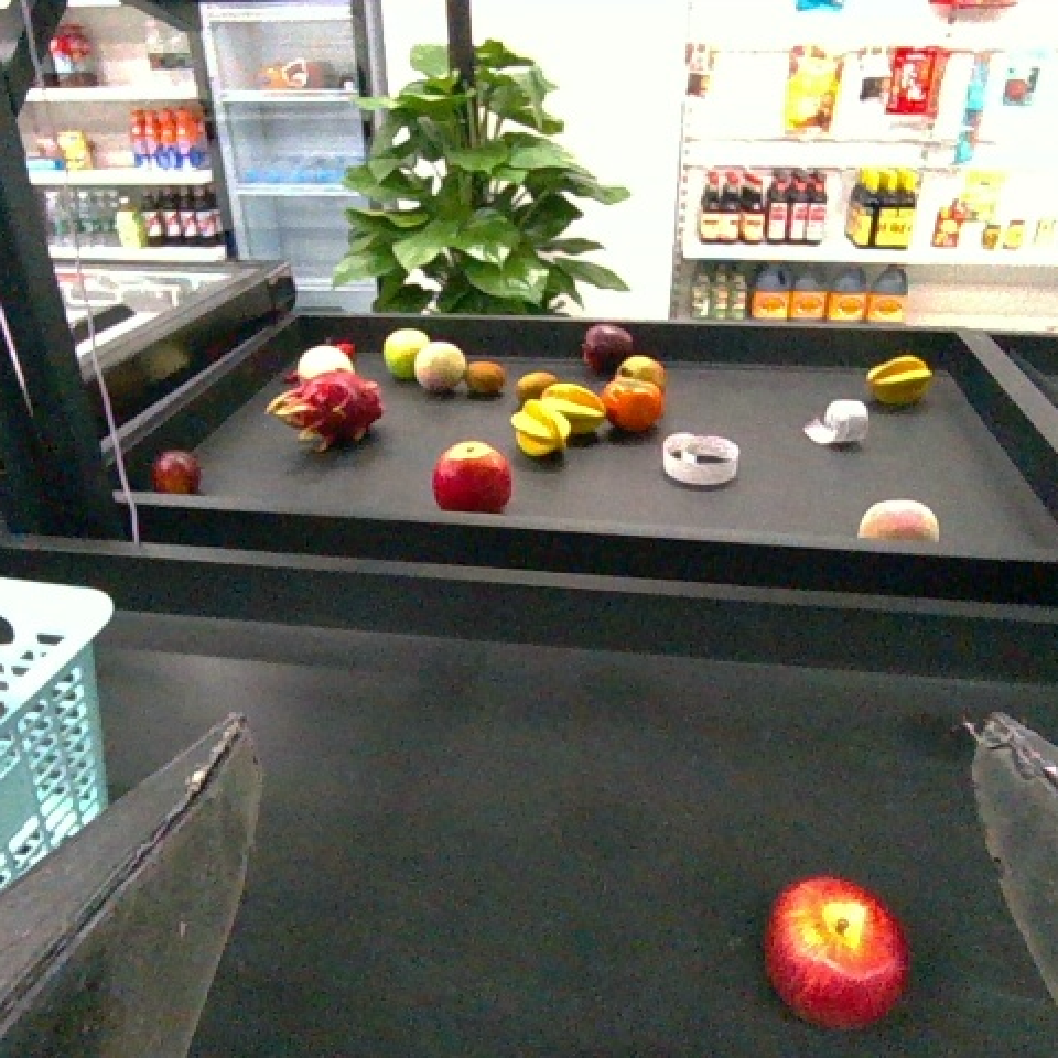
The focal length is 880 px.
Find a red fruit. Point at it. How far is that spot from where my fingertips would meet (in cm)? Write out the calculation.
Where the fingertips would meet: at (594, 737), depth ≈ 10.0 cm
Red fruit: at (836, 946), depth ≈ 50.8 cm
Ahead = object depth − fingertip depth = 50.8 − 10.0 = 40.8 cm
Right of the fingertips ≈ 17.3 cm
Down from the fingertips ≈ 21.5 cm
Total distance = √(ahead² + right² + down²) = √(40.8² + 17.3² + 21.5²) = 49.3 cm
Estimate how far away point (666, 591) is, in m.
0.80
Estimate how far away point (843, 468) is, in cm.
114.7
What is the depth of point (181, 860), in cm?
8.0
